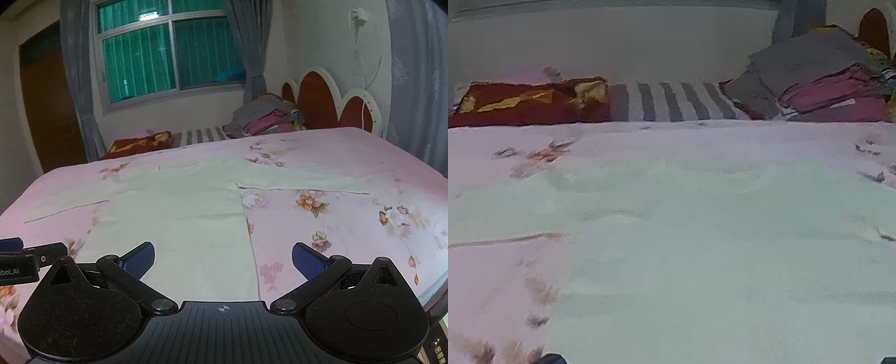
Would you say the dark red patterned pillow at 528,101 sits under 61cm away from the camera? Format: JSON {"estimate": false}
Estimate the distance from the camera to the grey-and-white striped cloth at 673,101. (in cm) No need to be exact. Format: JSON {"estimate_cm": 191}
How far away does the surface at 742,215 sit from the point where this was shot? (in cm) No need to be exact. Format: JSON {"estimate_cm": 55}
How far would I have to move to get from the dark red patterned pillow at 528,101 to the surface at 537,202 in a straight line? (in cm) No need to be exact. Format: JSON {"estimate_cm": 107}
